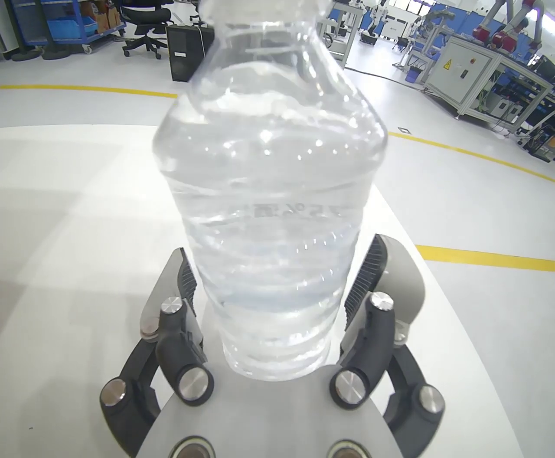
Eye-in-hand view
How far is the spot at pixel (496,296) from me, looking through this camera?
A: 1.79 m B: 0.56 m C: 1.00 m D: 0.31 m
C

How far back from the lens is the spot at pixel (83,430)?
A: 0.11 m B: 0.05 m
A

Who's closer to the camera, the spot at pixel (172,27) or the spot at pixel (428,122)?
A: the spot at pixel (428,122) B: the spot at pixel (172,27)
B

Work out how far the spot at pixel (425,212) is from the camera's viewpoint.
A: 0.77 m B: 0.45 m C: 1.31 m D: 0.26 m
C

